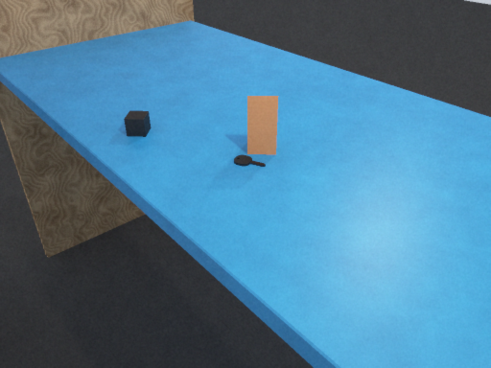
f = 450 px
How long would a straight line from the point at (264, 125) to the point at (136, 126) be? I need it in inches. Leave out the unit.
8.5
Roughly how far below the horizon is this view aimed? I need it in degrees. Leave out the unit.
33
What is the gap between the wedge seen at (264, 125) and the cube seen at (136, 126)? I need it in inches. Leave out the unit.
6.7
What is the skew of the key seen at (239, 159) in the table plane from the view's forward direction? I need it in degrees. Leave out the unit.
65
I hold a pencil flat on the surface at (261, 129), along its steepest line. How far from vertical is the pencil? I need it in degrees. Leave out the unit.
0
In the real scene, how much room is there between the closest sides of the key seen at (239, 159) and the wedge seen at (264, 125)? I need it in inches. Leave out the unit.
0.4
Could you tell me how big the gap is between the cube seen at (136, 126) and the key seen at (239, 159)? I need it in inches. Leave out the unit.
6.6
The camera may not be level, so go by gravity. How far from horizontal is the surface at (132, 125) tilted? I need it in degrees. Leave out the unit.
90
